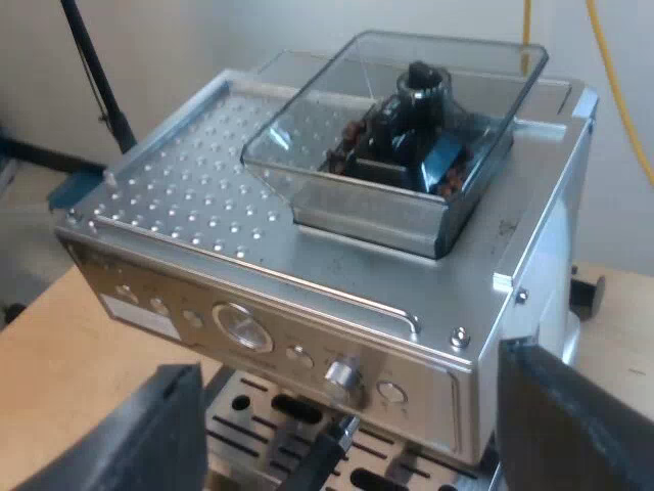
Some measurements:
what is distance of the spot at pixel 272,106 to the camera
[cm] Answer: 51.2 centimetres
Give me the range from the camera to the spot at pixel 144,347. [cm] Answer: 78.1 centimetres
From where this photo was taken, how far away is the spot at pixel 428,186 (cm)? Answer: 37.1 centimetres
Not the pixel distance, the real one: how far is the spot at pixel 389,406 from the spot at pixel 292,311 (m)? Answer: 0.082 metres
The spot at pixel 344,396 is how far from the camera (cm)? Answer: 37.9 centimetres
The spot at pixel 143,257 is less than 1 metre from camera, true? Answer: Yes
